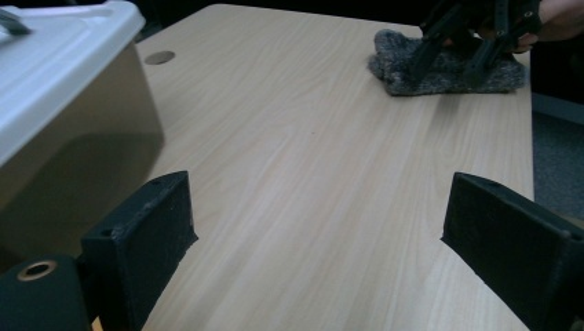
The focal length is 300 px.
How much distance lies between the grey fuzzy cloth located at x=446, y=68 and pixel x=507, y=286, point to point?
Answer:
346 millimeters
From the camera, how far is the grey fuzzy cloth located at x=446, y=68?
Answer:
358 millimeters
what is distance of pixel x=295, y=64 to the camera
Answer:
437 millimeters
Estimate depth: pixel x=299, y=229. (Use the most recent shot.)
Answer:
244 millimeters
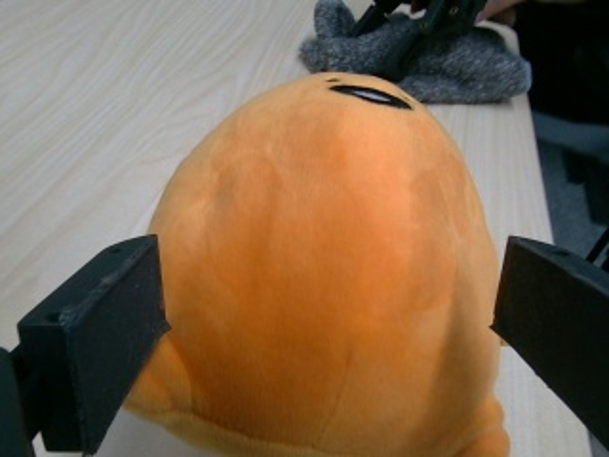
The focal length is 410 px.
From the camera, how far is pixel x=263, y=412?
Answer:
93 millimeters
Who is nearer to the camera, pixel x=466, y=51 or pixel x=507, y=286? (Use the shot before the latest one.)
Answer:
pixel x=507, y=286
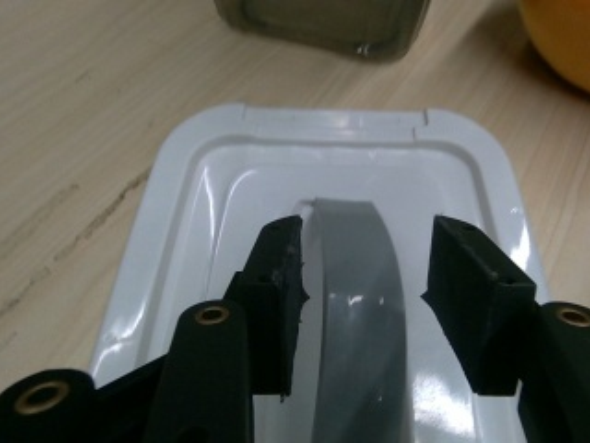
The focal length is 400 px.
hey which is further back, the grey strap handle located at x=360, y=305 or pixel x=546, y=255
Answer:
pixel x=546, y=255
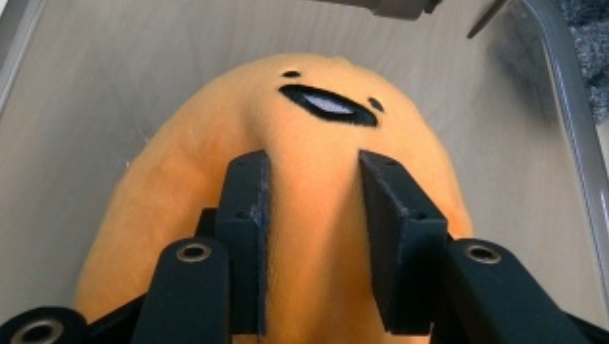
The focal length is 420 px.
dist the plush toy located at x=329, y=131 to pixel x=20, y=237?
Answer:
91 millimeters
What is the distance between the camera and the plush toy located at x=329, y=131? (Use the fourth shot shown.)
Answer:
91 millimeters
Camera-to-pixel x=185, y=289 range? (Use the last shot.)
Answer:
60 millimeters
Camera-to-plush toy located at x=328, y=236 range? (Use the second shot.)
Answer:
92 millimeters
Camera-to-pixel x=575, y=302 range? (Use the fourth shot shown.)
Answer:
111 millimeters
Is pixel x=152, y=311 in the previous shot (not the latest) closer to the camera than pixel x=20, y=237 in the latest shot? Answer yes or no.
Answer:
no
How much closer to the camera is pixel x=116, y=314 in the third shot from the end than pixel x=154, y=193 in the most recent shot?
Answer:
26 millimeters
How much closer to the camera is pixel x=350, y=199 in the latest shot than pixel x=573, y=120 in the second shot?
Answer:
1100 millimeters
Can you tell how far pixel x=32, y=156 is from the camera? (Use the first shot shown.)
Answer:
166 millimeters
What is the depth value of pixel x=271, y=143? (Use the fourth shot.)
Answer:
91 millimeters
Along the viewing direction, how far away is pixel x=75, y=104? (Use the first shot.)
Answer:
193 millimeters
